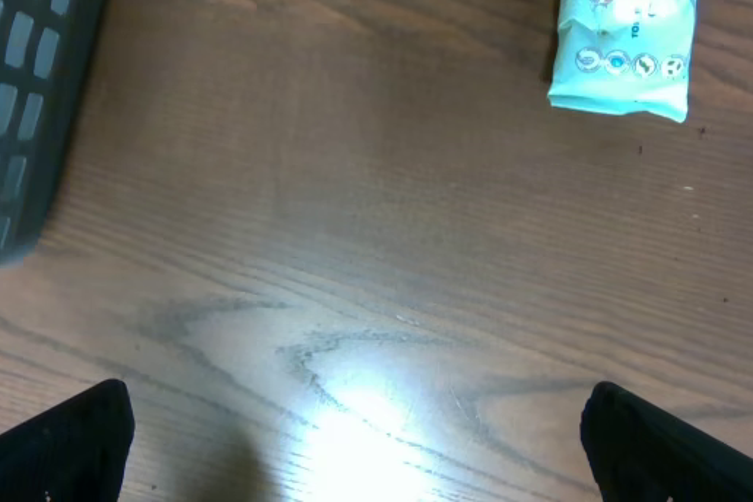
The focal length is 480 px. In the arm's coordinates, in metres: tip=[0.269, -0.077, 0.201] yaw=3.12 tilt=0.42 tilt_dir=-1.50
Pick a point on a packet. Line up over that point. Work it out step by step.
Packet: at (628, 18)
Where the gripper would land: (363, 280)
Offset right in the picture ~ 0.143 m
Offset up in the picture ~ 0.151 m
Picture right, in the arm's axes = (cos(yaw), sin(yaw)) = (cos(3.12), sin(3.12)) = (-1.000, 0.022)
Picture up, in the arm's axes = (-sin(yaw), cos(yaw)) = (-0.022, -1.000)
Move = offset right * picture right + offset up * picture up = 0.143 * (-1.000, 0.022) + 0.151 * (-0.022, -1.000) = (-0.146, -0.148) m
Target = tip + move = (0.269, -0.077) + (-0.146, -0.148) = (0.123, -0.225) m
Distance to move = sqrt((-0.146)**2 + (-0.148)**2) = 0.208 m
Lined up already (within 0.02 m)? 0.208 >= 0.02, so no
